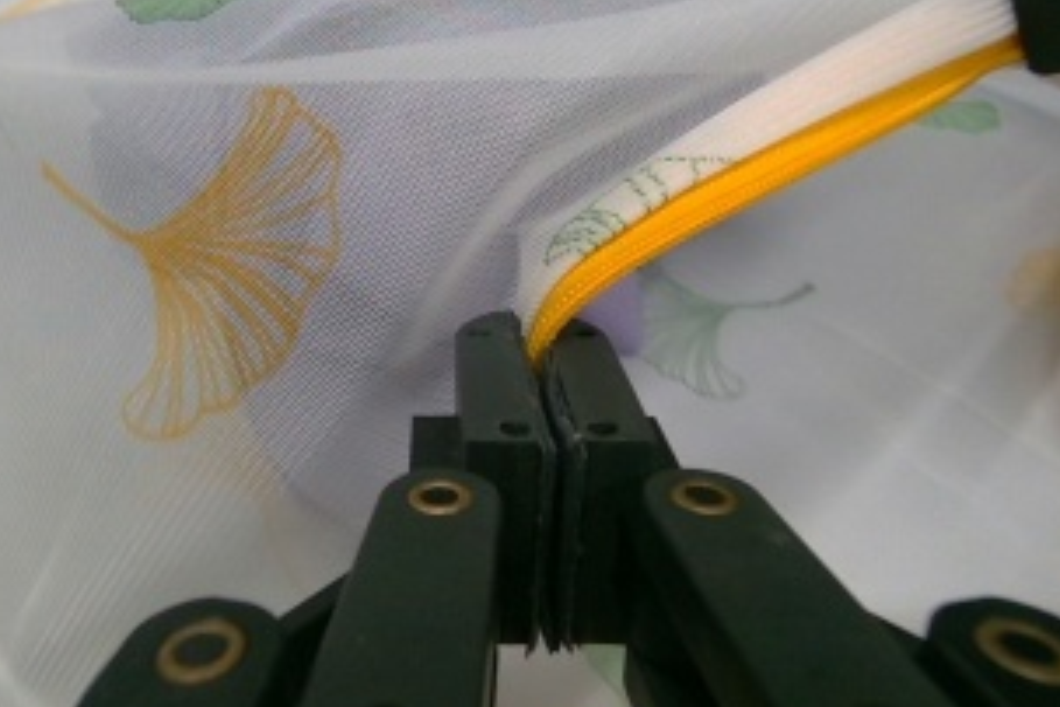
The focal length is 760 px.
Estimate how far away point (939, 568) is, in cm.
15.7
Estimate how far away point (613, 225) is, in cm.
9.7
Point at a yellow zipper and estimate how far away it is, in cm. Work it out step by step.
Pixel: (844, 131)
Edge pixels: (532, 325), (962, 56)
Size in the image = √((962 - 532)² + (325 - 56)²) = 507 px
Physical size ≈ 6.0 cm
Depth = focal length · physical size / size in the image = 760 · 6.0 / 507 = 9.0 cm
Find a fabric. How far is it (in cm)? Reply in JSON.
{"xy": [50, 208], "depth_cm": 18.3}
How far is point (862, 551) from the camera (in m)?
0.160
